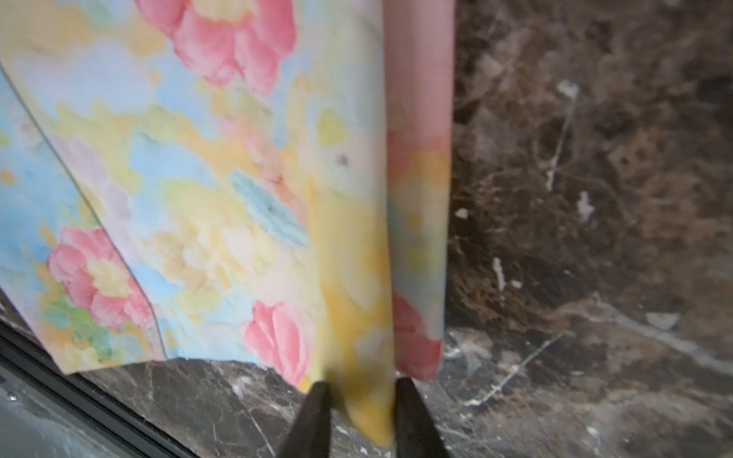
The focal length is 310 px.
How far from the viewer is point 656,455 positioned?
0.102m

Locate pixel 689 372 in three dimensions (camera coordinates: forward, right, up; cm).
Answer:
(8.8, 9.0, -3.8)

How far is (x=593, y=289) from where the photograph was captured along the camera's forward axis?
8.7 centimetres

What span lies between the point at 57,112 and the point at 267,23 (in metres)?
0.086

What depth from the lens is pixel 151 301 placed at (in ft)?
0.441

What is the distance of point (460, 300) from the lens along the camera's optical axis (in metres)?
0.101

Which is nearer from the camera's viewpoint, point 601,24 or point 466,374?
point 601,24

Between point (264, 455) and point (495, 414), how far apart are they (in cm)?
13.8

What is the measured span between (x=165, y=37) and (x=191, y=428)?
209 millimetres

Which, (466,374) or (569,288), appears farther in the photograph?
(466,374)

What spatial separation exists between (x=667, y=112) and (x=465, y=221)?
4.8cm

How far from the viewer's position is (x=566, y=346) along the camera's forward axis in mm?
96

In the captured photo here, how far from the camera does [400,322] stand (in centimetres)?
9.5

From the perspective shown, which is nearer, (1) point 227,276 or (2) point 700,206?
(2) point 700,206

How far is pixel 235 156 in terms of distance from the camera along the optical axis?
90mm

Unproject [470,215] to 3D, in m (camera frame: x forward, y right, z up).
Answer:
(0.088, 0.030, 0.004)

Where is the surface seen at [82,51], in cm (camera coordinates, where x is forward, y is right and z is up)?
(8.9, -8.4, 4.9)

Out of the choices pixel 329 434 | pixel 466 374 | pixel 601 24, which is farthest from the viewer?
pixel 466 374

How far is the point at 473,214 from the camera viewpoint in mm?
88

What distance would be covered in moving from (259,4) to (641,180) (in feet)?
0.318

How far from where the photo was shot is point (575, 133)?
73 millimetres

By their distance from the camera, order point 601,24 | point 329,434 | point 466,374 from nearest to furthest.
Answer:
1. point 601,24
2. point 329,434
3. point 466,374

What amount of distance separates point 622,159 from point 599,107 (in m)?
0.013
